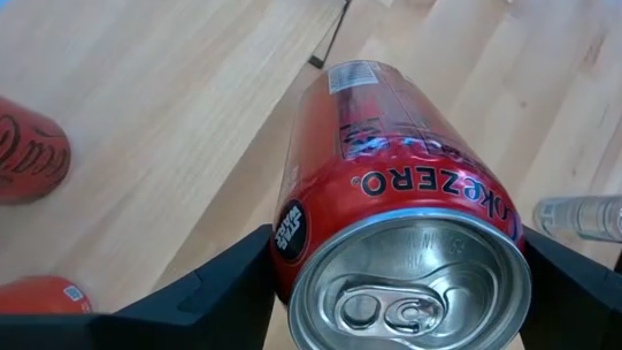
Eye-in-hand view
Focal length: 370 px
1. If this photo were flipped upside down, would the Coke can at (39, 294) appear below the red can at (20, 141)?
no
2. Suppose a haze effect is added that grows stronger toward the top of the picture; which of the Coke can at (39, 294) or the red can at (20, 141) looks hazier?
the red can
3. Which gripper side, left or right, should face away from the Coke can at (39, 294) for a sideways push, as the camera sees it?
right
4. For 'the gripper does not have the Coke can at (39, 294) on its ___ side' to be accurate in the camera view, which word goes in the blank, left or right?
right
5. Sorting the image centre and the cola can at (405, 284) by x descending, which comes first, the centre or the object?
the object
6. Would the Coke can at (39, 294) need a longer hook than the cola can at (405, 284) to pull it in to the camera?
yes
